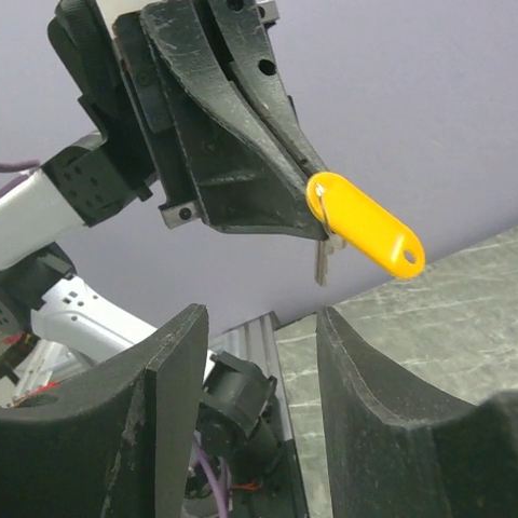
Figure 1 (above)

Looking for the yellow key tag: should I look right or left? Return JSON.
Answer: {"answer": "right"}
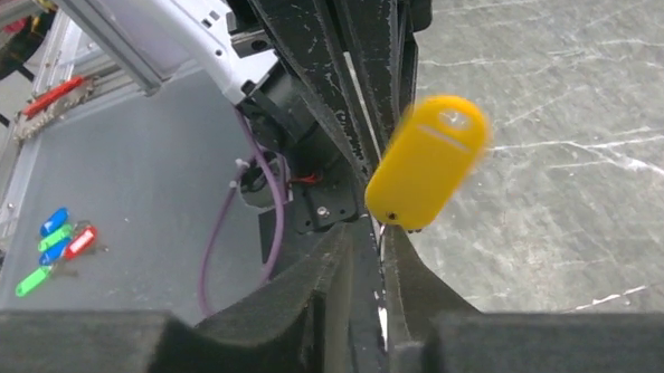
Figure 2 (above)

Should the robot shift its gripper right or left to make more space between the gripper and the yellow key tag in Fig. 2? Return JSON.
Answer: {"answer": "left"}
